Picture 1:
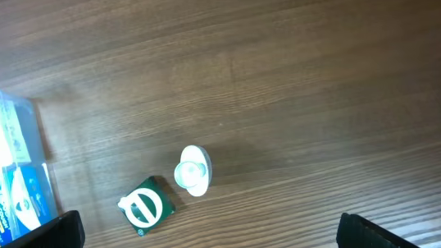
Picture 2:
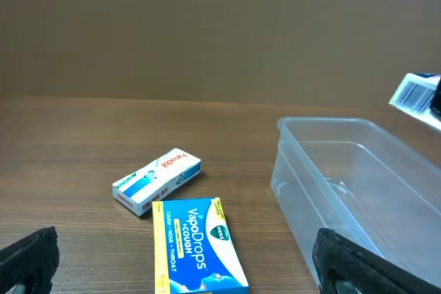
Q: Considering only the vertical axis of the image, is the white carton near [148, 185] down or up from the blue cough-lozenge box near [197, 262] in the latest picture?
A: Up
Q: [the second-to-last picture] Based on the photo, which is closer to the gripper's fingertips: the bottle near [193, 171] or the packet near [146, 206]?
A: The bottle
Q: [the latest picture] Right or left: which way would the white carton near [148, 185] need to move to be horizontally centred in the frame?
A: Right
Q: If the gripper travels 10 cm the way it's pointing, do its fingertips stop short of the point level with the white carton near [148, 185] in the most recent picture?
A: Yes
